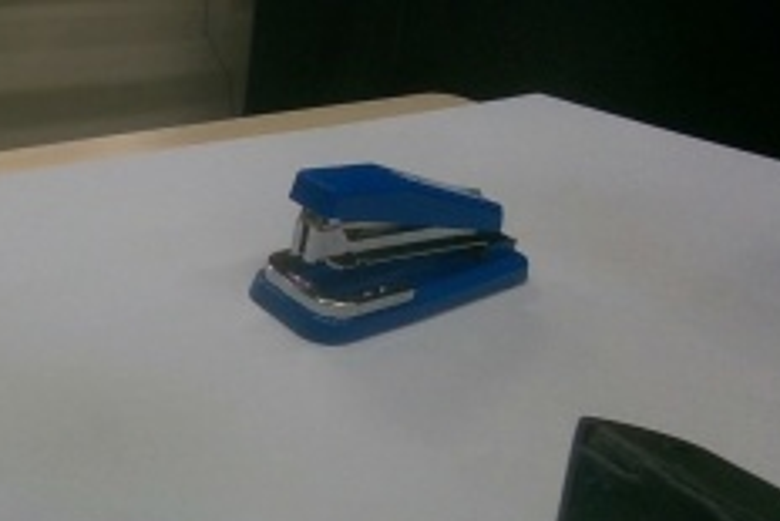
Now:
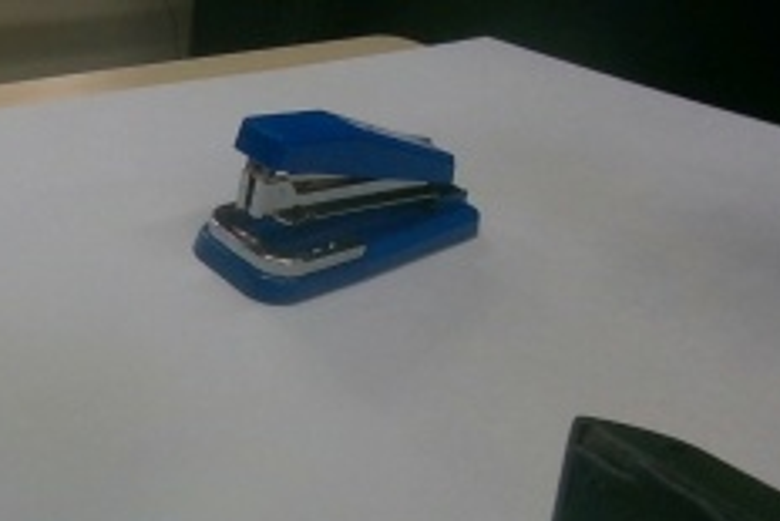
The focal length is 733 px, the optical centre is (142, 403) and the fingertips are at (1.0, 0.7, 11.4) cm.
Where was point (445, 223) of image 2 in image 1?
[494, 269]
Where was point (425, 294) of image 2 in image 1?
[474, 336]
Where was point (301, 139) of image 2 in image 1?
[354, 189]
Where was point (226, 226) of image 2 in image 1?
[281, 271]
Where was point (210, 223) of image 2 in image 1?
[265, 269]
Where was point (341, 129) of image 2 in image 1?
[392, 181]
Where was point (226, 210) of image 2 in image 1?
[281, 256]
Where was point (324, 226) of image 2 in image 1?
[375, 272]
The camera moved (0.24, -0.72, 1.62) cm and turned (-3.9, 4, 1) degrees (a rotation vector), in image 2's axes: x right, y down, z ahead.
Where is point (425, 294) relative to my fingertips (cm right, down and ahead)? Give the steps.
In image 1: (474, 336)
Lens distortion: small
Without the rotation = (474, 336) rotated by (3.9, -4, -1) degrees = (415, 283)
Disparity in y = 283 − 294 = -11 px
Pixels from centre = 283 − 403 = -120 px
Depth = (focal length × move down − pixels from centre × move ahead) ÷ disparity = (733 × (-0.72) − (-120) × 1.62) ÷ (-11) = (-527.76 − (-194.4)) ÷ (-11) = -333.36 ÷ (-11) = 30.3 cm
Right of the camera = (x − centre x) × depth ÷ focal length = (425 − 142) × 30.3 ÷ 733 = 11.7 cm
Down from the camera = (y − centre y) × depth ÷ focal length = (294 − 403) × 30.3 ÷ 733 = -4.5 cm
Offset = (right, down, depth) − fingertips = (11.7, -4.5, 30.3) − (1.0, 0.7, 11.4) = (10.7, -5.2, 18.9) cm
Is that point where the fingertips would close? no
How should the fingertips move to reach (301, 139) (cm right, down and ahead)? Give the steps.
In image 1: (354, 189)
Lens distortion: small
Without the rotation = (354, 189) rotated by (3.9, -4, -1) degrees = (299, 135)
Disparity in y = 135 − 139 = -4 px, too small to triangulate
Depth ≈ 26.0 cm
Right of the camera = (x − centre x) × depth ÷ focal length = (301 − 142) × 26.0 ÷ 733 = 5.6 cm
Down from the camera = (y − centre y) × depth ÷ focal length = (139 − 403) × 26.0 ÷ 733 = -9.4 cm
Offset = (right, down, depth) − fingertips = (5.6, -9.4, 26.0) − (1.0, 0.7, 11.4) = (4.6, -10.1, 14.6) cm
Is that point where the fingertips would close? no
